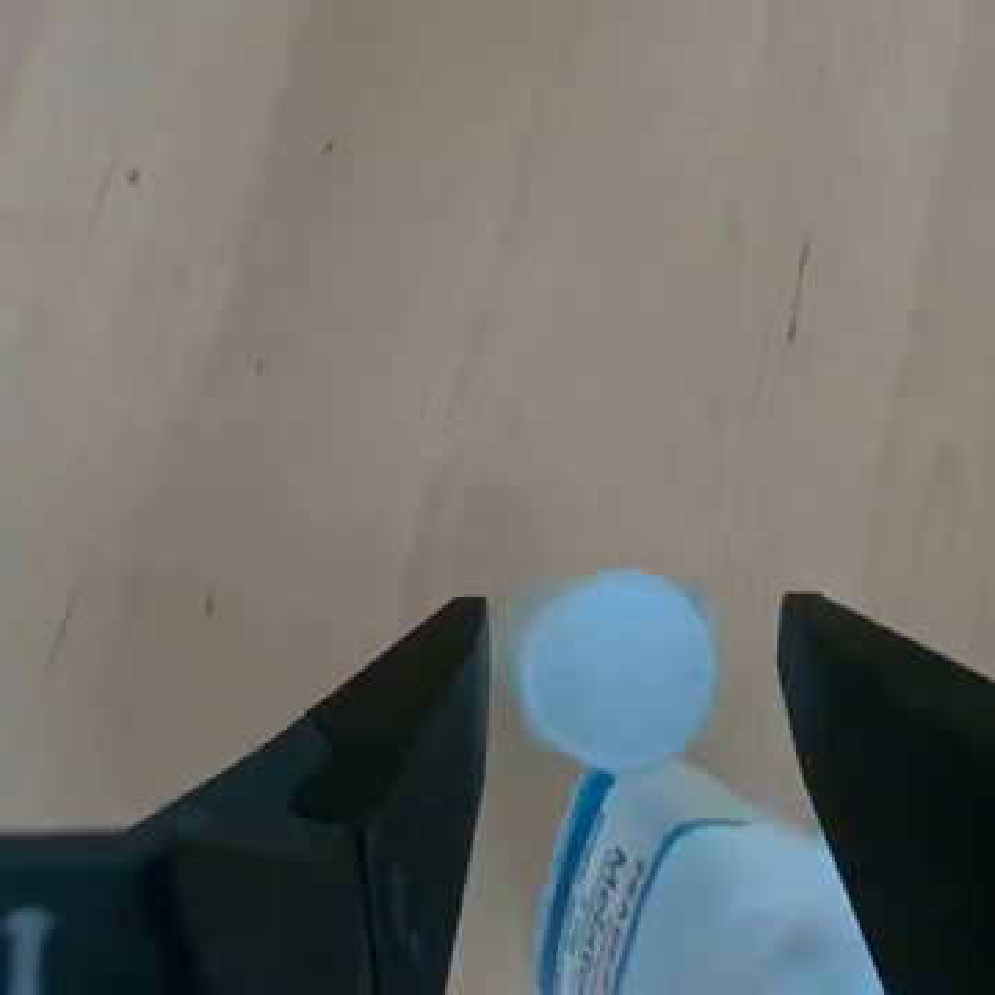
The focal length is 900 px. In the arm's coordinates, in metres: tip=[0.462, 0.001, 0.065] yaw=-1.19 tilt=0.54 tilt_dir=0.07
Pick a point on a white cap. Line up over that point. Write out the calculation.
White cap: at (617, 661)
Spot straight below the gripper: (622, 640)
Error right in the image ≈ -0.001 m
Error up in the image ≈ -0.003 m
Image right, in the arm's axes = (cos(yaw), sin(yaw)) = (cos(-1.19), sin(-1.19)) = (0.372, -0.928)
Image up, in the arm's axes = (-sin(yaw), cos(yaw)) = (0.928, 0.372)
Move = error right · image right + error up · image up = -0.001 · (0.372, -0.928) + (-0.003) · (0.928, 0.372) = (-0.003, 0.000) m
New position = tip + move = (0.462, 0.001) + (-0.003, 0.000) = (0.459, 0.001) m
Distance to move = √((-0.003)² + 0.000²) = 0.003 m
Lined up before moving (within 0.02 m)? 0.003 < 0.02, so yes
